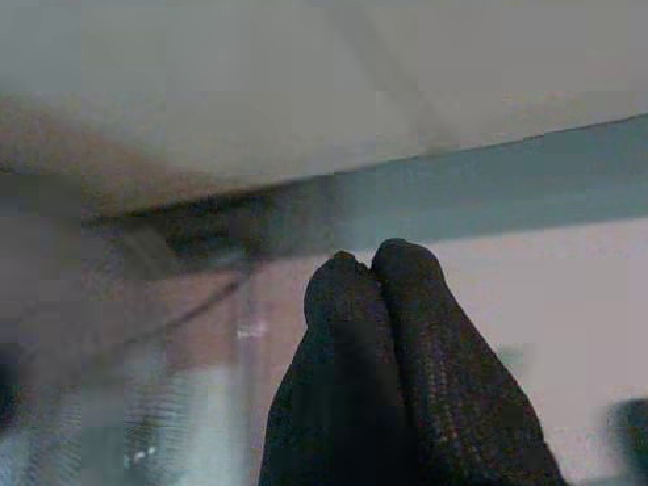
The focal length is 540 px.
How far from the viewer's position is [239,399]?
0.764 m

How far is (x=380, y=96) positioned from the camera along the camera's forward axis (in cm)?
48.6

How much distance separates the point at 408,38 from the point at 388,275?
351mm

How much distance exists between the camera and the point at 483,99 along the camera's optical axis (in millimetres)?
485

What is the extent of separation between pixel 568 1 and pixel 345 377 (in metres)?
0.367

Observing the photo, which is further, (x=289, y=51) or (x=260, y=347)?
(x=260, y=347)

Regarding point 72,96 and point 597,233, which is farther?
point 597,233

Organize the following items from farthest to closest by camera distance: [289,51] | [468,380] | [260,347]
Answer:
1. [260,347]
2. [289,51]
3. [468,380]

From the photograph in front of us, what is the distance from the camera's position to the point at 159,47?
1.337 feet

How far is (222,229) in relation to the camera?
2.790ft

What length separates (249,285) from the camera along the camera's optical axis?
0.798 m

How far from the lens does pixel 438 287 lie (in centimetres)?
7.7

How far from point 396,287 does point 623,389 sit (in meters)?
0.577

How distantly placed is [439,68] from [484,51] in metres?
0.041

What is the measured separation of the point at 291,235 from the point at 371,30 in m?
0.442

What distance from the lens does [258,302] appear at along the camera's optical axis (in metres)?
0.784

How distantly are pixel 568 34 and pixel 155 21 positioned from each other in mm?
298

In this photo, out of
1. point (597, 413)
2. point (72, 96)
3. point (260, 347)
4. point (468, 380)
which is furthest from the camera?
point (260, 347)

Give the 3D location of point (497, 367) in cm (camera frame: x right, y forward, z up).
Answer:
(2.2, 6.5, -1.5)

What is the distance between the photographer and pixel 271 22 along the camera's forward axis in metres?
0.375

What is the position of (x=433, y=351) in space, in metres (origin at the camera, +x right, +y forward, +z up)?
(0.013, 0.064, -0.013)

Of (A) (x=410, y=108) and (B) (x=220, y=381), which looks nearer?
(A) (x=410, y=108)

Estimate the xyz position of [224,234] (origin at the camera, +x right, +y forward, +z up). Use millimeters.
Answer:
(-158, 845, 13)
